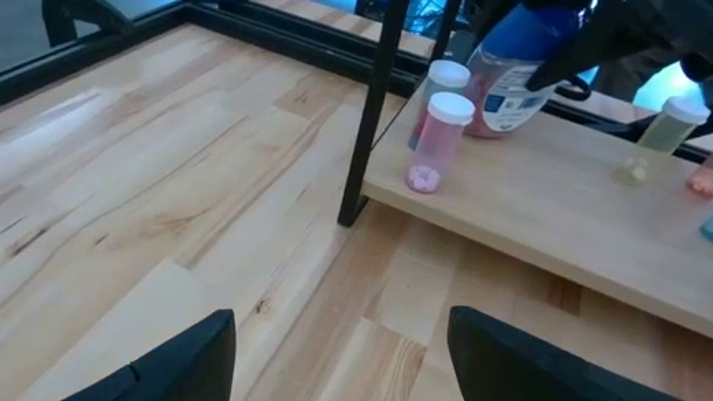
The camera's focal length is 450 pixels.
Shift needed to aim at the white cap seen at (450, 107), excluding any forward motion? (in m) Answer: right 0.077 m, up 0.046 m
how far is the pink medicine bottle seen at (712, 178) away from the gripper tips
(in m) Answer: 0.386 m
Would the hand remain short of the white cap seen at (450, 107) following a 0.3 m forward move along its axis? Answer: no
